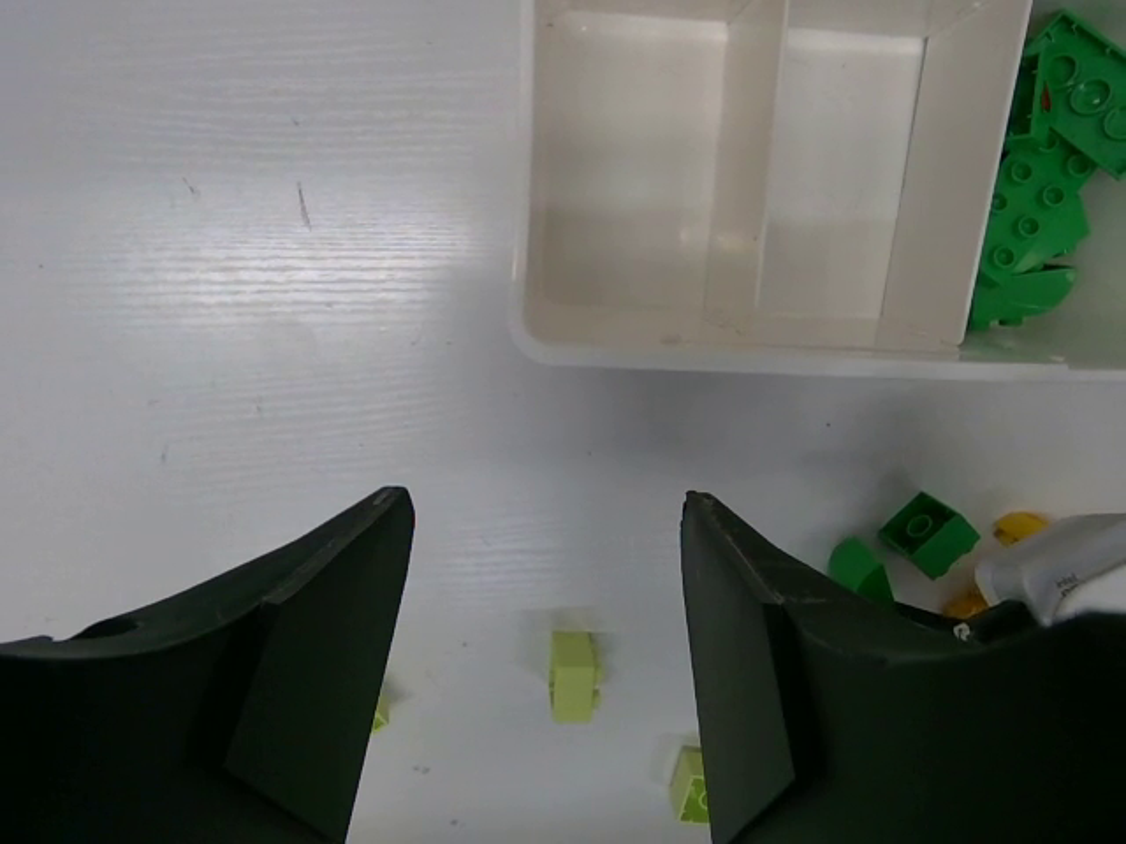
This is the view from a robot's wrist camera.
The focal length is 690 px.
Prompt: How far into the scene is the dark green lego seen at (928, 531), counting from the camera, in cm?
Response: Approx. 33.7cm.

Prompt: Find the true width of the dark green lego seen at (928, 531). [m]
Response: Approx. 0.035m.

